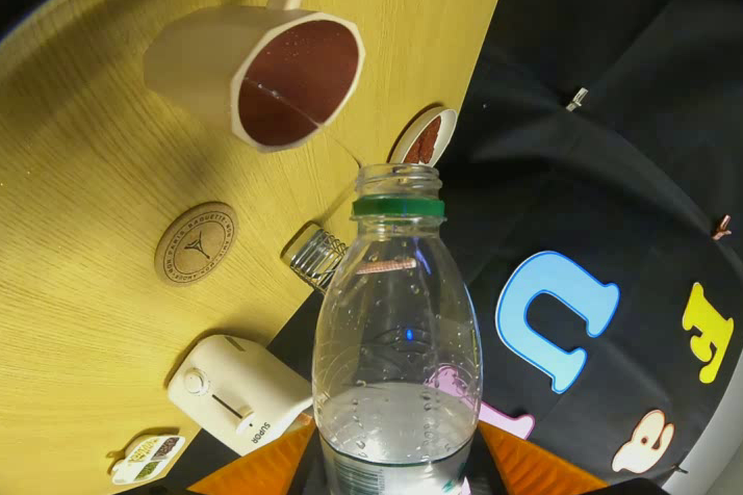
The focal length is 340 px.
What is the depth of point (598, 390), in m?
0.684
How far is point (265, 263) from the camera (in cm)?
38.9
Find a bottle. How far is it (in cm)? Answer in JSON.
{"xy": [396, 358], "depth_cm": 9.7}
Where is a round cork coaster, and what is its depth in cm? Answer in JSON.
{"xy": [194, 243], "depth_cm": 25.4}
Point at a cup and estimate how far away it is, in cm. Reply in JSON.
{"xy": [300, 49], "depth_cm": 13.8}
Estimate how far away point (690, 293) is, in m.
0.764
